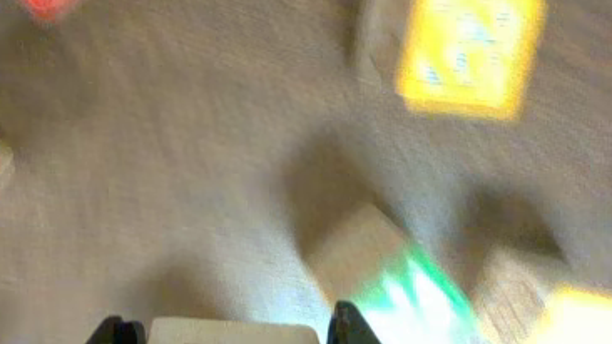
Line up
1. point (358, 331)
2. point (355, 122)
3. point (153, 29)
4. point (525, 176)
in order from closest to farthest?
1. point (358, 331)
2. point (153, 29)
3. point (355, 122)
4. point (525, 176)

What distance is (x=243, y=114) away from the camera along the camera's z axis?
158 millimetres

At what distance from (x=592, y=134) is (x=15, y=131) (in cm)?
18.3

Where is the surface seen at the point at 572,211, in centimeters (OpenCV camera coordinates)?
(9.1, 1.3, 20.5)

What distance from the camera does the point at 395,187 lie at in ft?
0.595

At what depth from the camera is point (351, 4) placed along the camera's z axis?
15.9 centimetres

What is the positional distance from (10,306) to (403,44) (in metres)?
0.135

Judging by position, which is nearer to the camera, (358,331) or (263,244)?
(358,331)

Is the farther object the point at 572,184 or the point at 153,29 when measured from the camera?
the point at 572,184

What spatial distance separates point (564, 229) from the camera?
0.207 metres

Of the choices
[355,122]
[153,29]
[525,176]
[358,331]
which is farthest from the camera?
[525,176]

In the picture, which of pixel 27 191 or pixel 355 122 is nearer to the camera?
pixel 27 191

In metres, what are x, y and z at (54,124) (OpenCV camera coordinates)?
(-0.070, -0.013, 0.143)

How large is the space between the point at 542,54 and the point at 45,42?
0.493ft

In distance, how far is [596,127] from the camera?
0.646 ft

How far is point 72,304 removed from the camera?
6.33 inches

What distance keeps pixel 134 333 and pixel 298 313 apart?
0.344ft

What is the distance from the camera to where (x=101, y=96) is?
14.4 centimetres

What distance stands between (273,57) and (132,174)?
0.053 metres

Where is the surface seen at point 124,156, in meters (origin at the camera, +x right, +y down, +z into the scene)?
(-0.053, -0.005, 0.151)

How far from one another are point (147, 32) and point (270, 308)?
0.097 meters

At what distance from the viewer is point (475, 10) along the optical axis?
0.450ft

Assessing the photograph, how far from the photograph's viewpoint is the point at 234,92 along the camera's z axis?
0.156 m
